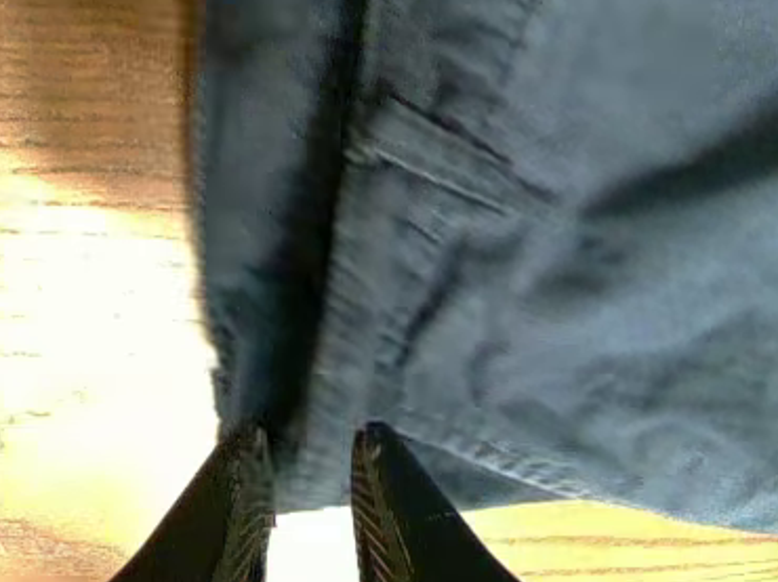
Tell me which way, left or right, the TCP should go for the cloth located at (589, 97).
Right for the cloth located at (589, 97).
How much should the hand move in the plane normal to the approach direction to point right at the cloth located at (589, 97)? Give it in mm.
Move the gripper 74 mm to the right and 21 mm up.
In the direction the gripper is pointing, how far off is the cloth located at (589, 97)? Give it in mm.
About 104 mm.
